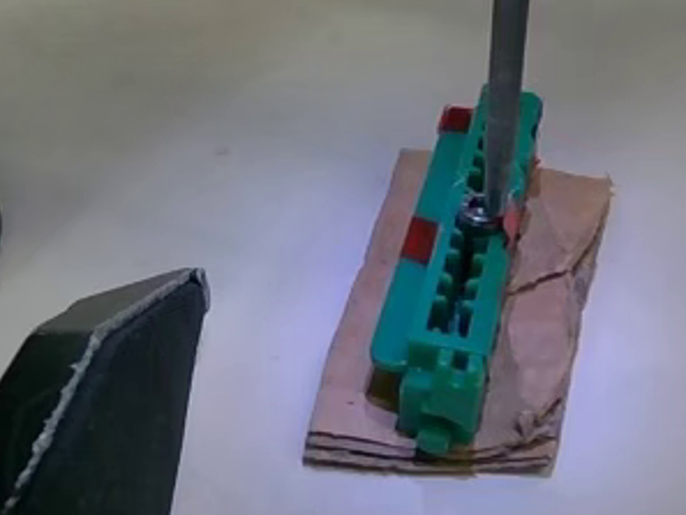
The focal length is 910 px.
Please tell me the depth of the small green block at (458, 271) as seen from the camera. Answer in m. 0.105 meters
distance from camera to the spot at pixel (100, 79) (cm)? 15.3 centimeters
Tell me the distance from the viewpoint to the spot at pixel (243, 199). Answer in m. 0.130 meters
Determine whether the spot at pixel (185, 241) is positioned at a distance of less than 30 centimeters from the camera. Yes
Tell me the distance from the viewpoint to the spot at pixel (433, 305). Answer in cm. 9.8 centimeters
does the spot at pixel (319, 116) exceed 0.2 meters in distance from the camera No
